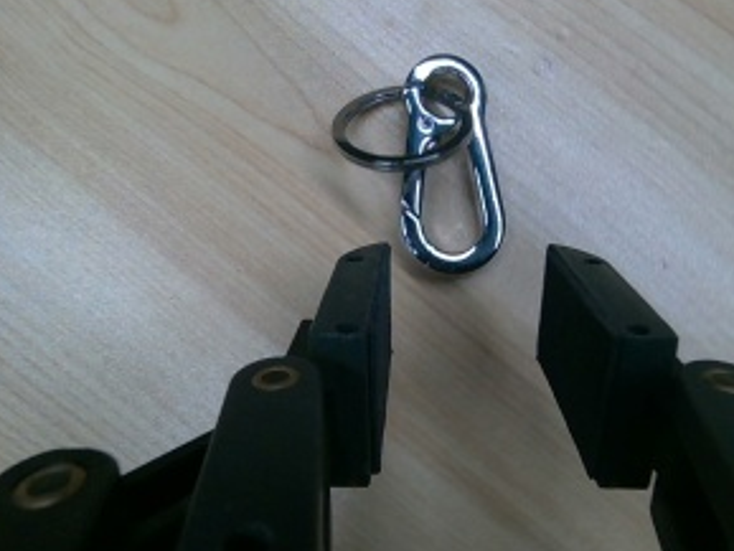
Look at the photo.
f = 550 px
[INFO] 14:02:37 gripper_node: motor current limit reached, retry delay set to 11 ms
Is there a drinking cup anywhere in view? No, there isn't.
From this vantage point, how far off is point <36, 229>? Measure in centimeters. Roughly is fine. 13 centimetres
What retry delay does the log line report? 11 ms
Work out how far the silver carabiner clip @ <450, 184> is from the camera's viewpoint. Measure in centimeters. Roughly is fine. 13 centimetres
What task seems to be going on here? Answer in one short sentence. A gripper seems to be getting ready to pick up a metal clip with a ring on it.
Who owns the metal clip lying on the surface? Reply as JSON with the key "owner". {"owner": "can't tell from the photo"}
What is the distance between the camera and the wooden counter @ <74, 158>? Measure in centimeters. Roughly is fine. 13 centimetres
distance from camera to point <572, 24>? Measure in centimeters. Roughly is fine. 13 centimetres
